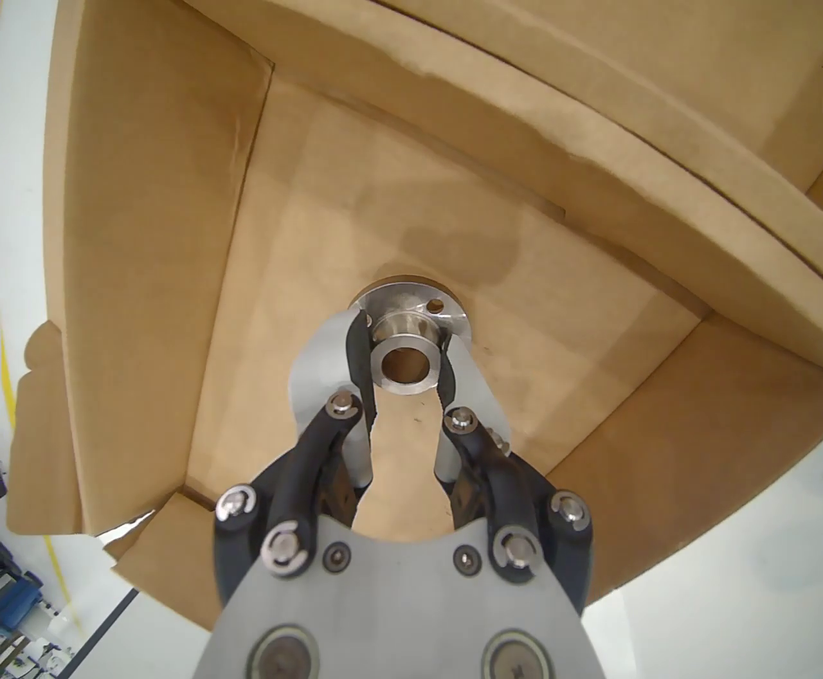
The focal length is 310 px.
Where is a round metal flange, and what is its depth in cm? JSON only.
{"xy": [413, 312], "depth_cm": 12.3}
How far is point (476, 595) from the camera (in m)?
0.054
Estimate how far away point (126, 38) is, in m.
0.079
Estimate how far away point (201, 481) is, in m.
0.234
